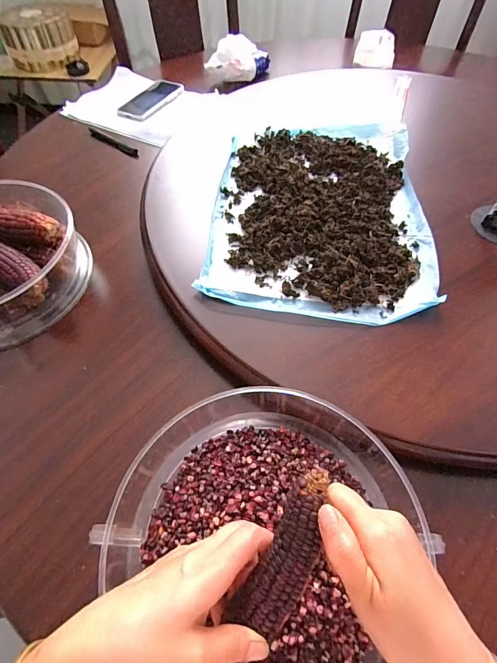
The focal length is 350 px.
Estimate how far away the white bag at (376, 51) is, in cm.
85.2
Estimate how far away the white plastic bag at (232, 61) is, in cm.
83.3
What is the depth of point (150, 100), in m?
0.787
